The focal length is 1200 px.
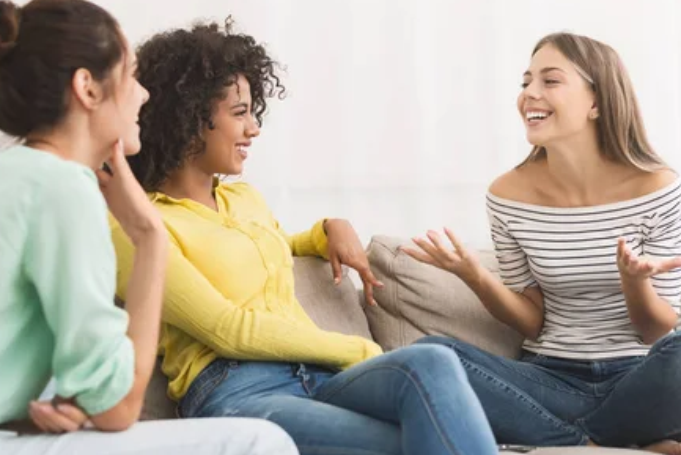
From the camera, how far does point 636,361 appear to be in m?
2.41

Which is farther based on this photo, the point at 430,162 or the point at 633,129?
the point at 430,162

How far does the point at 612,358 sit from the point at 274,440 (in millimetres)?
967

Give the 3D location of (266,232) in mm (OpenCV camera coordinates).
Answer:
(-141, 9, 2294)

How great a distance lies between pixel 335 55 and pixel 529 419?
1395mm

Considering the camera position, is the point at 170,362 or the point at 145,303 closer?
the point at 145,303

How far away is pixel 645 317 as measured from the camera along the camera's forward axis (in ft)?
7.77

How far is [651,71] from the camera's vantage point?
3450 mm

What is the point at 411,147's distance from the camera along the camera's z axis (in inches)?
133

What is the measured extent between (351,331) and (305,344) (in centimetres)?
46

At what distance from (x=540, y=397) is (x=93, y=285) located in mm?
1120

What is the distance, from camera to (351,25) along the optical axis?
3348mm

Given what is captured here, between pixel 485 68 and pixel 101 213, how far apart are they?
201cm

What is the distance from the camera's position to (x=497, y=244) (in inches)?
102

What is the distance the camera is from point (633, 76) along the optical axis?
3463 millimetres

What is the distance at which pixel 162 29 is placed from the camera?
3.27m

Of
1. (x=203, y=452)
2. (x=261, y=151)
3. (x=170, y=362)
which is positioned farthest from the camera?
(x=261, y=151)

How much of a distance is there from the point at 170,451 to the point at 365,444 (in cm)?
38

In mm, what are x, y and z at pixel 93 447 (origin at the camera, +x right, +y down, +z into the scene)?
(-332, 296, 1613)

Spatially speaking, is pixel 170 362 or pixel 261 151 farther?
pixel 261 151

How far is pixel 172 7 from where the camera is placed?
10.8 feet

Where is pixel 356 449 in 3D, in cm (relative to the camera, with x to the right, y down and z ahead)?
(3, 35, 190)

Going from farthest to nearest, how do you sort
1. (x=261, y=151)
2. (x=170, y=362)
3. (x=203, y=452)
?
(x=261, y=151), (x=170, y=362), (x=203, y=452)
